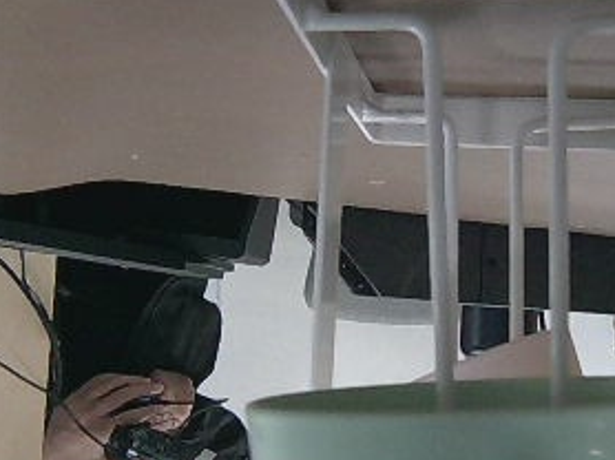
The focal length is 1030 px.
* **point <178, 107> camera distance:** 13.2 inches.
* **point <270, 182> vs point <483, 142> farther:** Point <270, 182>.
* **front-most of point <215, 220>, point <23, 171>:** Point <23, 171>.
